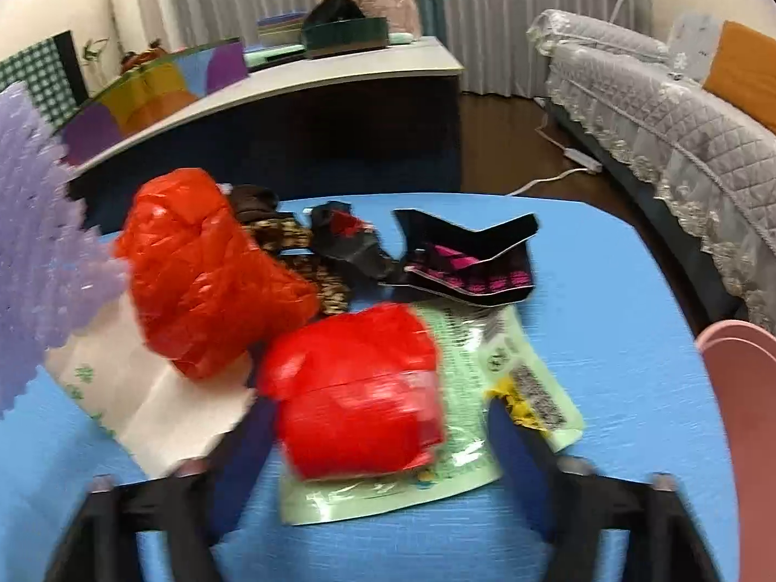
How much distance separates the camera from the orange bag at x=210, y=294? Tell me briefly.
Answer:
The depth of the orange bag at x=210, y=294 is 0.103 meters.
From this photo, how wide is the red bag at x=353, y=380? Use a full sentence.
Answer:
The real-world width of the red bag at x=353, y=380 is close to 0.055 meters.
distance the orange bag at x=210, y=294 and the red bag at x=353, y=380
Use a full sentence.
Answer:
A straight line from the orange bag at x=210, y=294 to the red bag at x=353, y=380 would be 0.056 meters long.
Estimate the camera's range to the red bag at x=353, y=380. Use a full sentence.
Answer:
From the lens, the red bag at x=353, y=380 is about 0.108 meters away.
